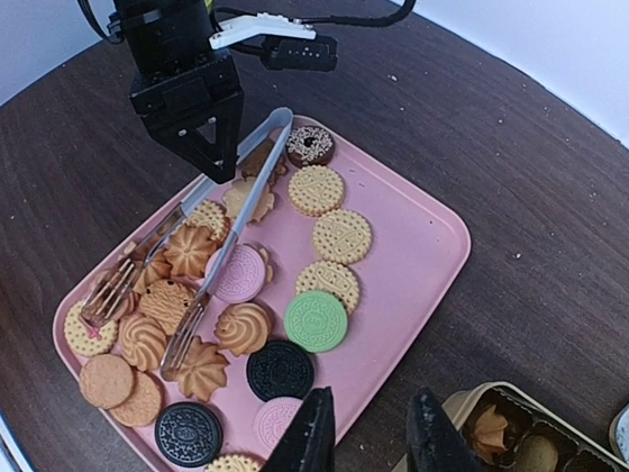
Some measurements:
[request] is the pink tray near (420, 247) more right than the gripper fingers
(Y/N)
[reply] Y
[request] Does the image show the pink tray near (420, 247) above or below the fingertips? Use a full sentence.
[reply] In the image, the pink tray near (420, 247) is above the fingertips.
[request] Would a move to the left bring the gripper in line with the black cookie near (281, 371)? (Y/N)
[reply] Y
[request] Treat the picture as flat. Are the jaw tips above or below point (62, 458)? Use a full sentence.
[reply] The jaw tips appear above point (62, 458) in the picture.
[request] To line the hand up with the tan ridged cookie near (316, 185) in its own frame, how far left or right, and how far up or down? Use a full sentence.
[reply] The sideways and vertical offset from the gripper's axis to the tan ridged cookie near (316, 185) is 44 mm to the left and 32 mm down.
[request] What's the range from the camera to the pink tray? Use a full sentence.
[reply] The camera is separated from the pink tray by 316 mm.
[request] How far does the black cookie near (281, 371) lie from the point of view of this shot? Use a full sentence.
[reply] The picture puts the black cookie near (281, 371) at a depth of 232 mm.
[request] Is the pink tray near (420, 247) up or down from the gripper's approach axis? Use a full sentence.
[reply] For pointing at the pink tray near (420, 247), the required vertical shift in the gripper's own frame is down.
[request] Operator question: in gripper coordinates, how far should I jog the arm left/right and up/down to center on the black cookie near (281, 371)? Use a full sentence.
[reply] In the gripper's own frame, pointing the fingers straight at the black cookie near (281, 371) calls for a shift of 58 mm to the left and 110 mm down.
